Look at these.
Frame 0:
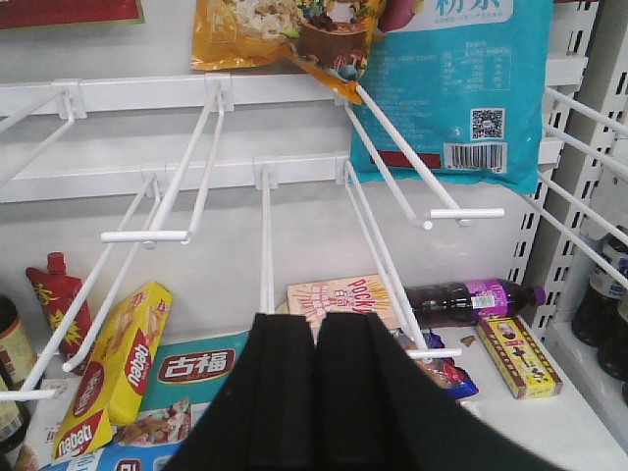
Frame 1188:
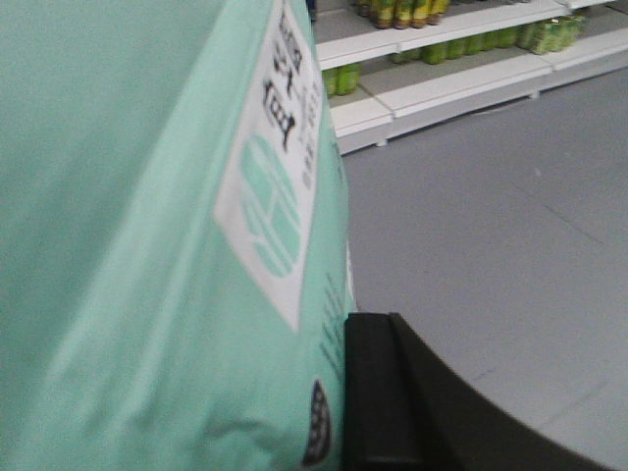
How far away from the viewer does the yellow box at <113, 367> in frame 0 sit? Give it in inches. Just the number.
21.2
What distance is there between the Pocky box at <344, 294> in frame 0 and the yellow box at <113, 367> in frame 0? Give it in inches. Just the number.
11.4
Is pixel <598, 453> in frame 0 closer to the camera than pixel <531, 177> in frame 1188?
yes
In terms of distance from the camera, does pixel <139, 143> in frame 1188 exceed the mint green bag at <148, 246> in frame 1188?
yes
